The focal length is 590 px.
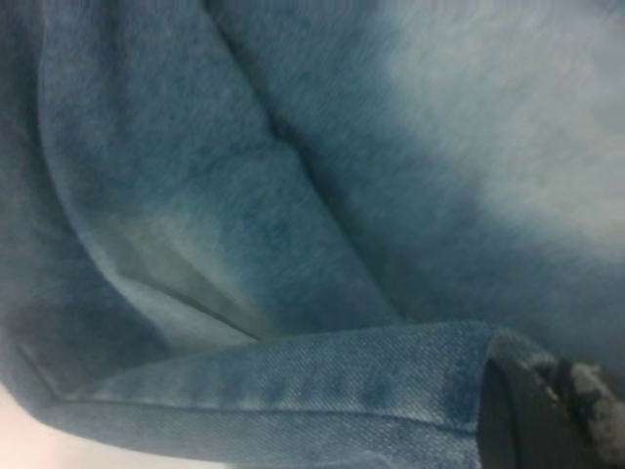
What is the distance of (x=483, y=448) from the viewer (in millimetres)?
121

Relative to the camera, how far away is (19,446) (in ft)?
0.974

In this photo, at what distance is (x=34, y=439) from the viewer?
29.6cm

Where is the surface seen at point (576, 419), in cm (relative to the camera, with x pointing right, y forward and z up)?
(5.3, 11.8, -3.5)

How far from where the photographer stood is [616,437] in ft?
0.347

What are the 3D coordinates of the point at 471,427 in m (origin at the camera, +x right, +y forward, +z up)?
(0.036, 0.133, -0.042)

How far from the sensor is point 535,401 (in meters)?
0.104

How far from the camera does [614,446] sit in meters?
0.106

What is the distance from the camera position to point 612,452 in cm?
10.7

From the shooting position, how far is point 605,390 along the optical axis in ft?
0.360

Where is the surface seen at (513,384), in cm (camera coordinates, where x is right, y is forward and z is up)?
(3.8, 11.0, -2.7)

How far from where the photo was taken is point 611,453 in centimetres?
10.7
